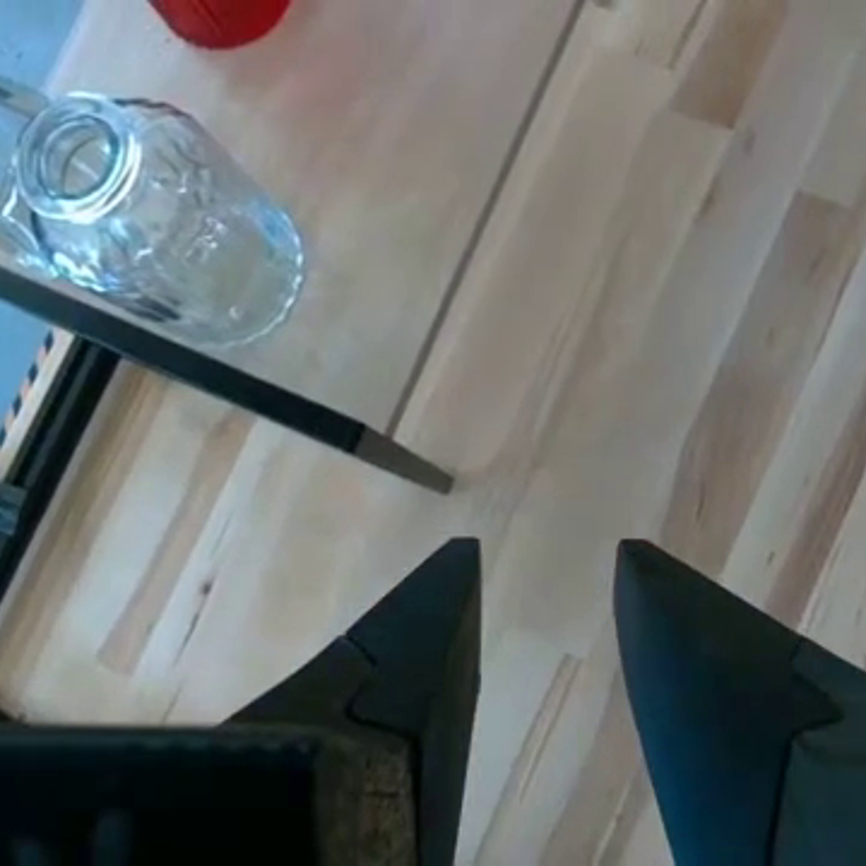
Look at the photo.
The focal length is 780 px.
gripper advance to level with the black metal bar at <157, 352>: 6in
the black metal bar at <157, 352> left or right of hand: left
